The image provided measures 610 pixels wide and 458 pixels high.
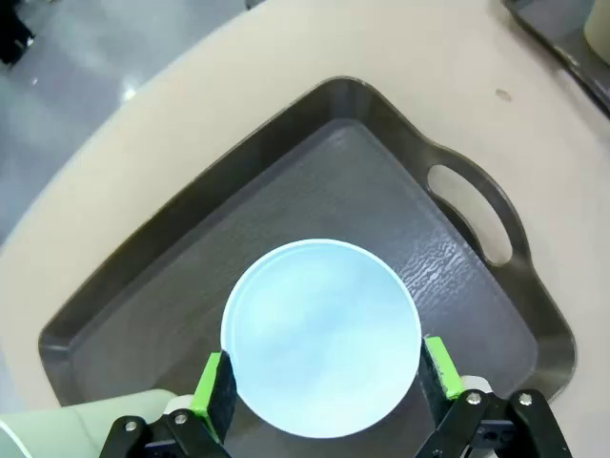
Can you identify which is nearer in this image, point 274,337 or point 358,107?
point 274,337

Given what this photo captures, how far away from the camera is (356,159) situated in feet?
0.835

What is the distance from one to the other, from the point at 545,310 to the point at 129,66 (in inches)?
63.00

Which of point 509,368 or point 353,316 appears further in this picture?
point 509,368

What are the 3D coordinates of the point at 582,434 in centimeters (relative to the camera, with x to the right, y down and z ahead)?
(23.1, 15.8, 19.4)

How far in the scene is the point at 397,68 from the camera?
264 millimetres

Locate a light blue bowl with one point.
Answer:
(322, 336)

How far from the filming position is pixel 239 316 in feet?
0.582

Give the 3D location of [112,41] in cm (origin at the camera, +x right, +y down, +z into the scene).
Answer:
(-94.3, -98.6, 124.0)

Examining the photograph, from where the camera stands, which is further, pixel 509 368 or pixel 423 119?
pixel 423 119

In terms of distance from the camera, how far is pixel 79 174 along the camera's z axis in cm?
29.8

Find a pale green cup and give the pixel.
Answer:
[56, 426]

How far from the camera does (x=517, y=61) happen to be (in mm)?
250

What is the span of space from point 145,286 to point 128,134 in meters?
0.154

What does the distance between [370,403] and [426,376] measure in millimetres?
60

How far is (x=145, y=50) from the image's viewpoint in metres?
1.191

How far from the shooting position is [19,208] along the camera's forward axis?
1196 millimetres

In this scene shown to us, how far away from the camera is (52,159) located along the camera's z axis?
1197 millimetres

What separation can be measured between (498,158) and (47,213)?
1.456ft
